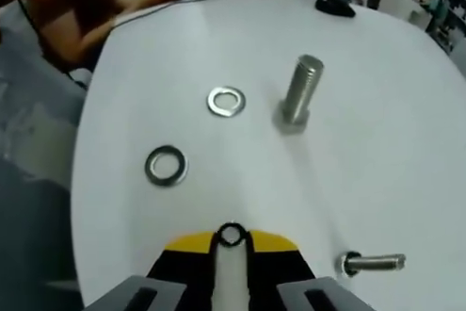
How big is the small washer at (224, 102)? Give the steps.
True size ≈ 3.6 cm
Opposite edges: (207, 102), (245, 102)
Size in the image = 245 - 207 = 38 px
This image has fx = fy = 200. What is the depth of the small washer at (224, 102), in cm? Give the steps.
Distance from the camera = focal length · true size / size in the image = 200 · 3.6 / 38 = 18.9 cm
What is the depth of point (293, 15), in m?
0.296
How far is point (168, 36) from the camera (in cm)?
25.8
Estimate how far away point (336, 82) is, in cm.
20.3
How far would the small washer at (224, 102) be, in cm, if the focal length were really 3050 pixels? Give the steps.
Distance from the camera = focal length · true size / size in the image = 3050 · 3.6 / 38 = 288.9 cm
